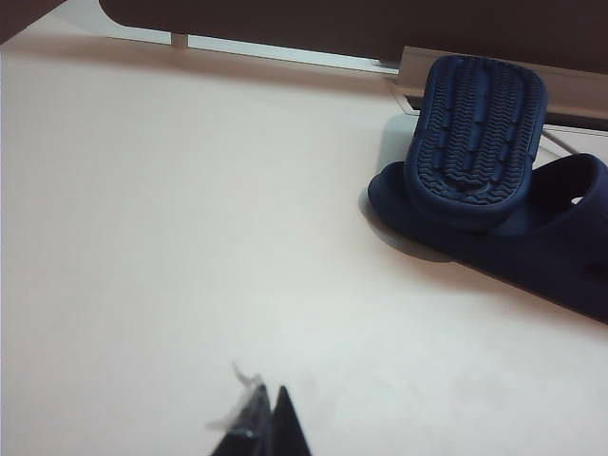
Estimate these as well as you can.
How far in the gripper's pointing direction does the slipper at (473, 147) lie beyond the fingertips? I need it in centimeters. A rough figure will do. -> 27 centimeters
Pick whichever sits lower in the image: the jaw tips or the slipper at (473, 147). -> the jaw tips
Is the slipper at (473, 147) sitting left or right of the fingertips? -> right
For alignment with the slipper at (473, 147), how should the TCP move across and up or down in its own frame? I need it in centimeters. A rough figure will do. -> right by 14 centimeters / down by 3 centimeters
